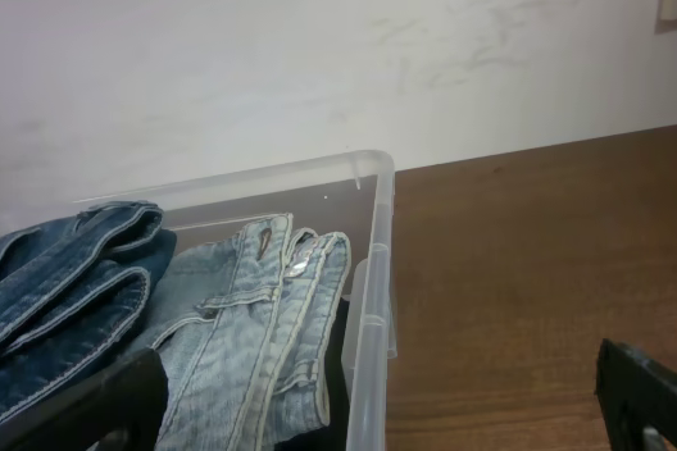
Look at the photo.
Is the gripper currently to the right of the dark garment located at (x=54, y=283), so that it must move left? yep
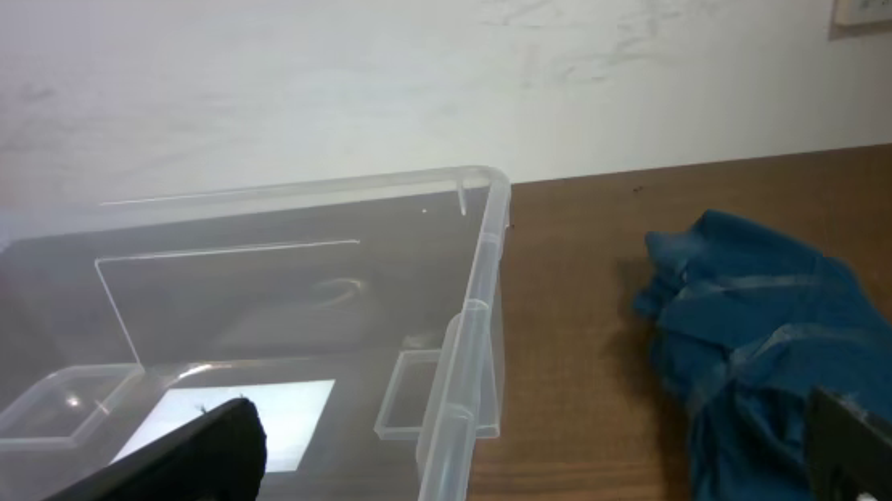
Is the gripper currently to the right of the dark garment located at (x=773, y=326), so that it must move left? nope
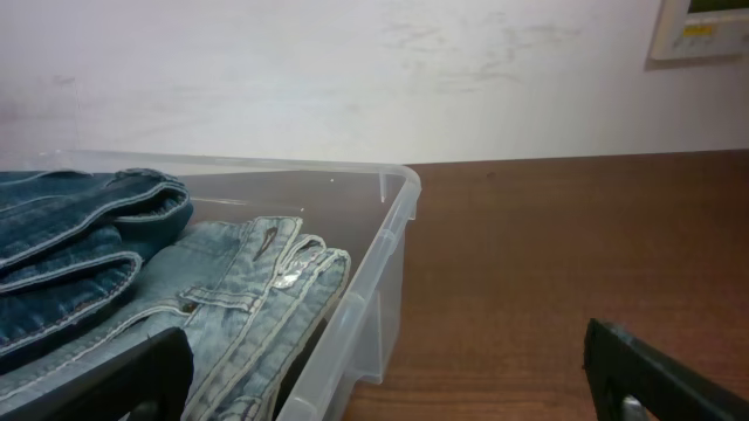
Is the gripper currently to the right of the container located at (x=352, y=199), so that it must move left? yep
